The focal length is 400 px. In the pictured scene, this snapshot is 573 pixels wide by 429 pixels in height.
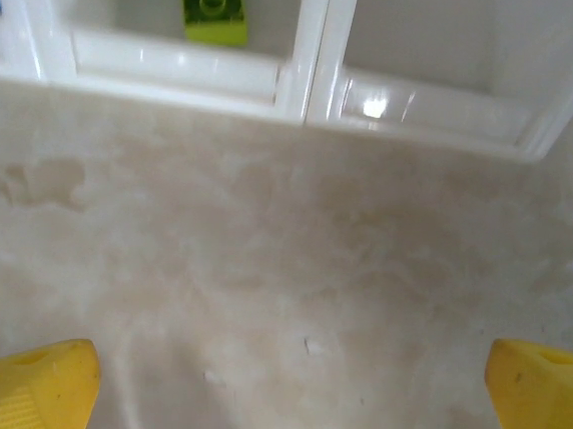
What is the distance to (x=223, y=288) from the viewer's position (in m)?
0.198

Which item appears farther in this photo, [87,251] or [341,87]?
[87,251]

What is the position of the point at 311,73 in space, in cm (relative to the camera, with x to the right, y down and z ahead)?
(1.1, -6.1, 16.9)

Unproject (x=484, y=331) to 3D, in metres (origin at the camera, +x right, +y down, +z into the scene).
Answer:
(0.104, 0.062, 0.205)

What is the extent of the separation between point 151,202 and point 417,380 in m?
0.163

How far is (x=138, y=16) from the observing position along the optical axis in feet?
0.715

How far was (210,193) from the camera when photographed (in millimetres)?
207

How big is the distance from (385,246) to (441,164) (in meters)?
0.058

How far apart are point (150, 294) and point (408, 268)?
13.2 cm

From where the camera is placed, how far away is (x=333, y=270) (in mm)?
204

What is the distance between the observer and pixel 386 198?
0.702 feet

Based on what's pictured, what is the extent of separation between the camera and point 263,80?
0.175 metres

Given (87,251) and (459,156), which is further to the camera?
(459,156)

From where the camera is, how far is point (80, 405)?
8.8 centimetres

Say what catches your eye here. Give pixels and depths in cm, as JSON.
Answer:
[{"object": "lime brick", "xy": [212, 1], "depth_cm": 20.3}]

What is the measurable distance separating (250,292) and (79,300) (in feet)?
0.273

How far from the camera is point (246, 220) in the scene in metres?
0.206

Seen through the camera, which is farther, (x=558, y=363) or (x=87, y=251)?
(x=87, y=251)
